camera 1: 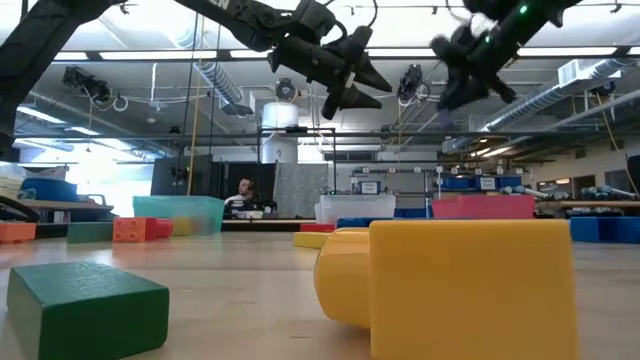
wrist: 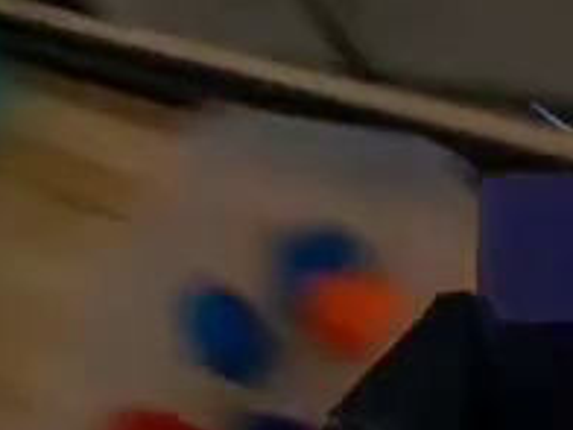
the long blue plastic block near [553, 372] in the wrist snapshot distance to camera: 84 millimetres.
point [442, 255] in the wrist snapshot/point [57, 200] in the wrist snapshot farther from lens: Point [57, 200] in the wrist snapshot.
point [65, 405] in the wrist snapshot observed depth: 440 millimetres.
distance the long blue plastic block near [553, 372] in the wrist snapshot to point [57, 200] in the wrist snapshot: 450 millimetres.
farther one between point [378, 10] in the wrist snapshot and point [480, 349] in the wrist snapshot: Point [378, 10] in the wrist snapshot.
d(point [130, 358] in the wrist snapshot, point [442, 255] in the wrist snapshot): 147 millimetres.
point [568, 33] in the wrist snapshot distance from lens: 1480 millimetres.
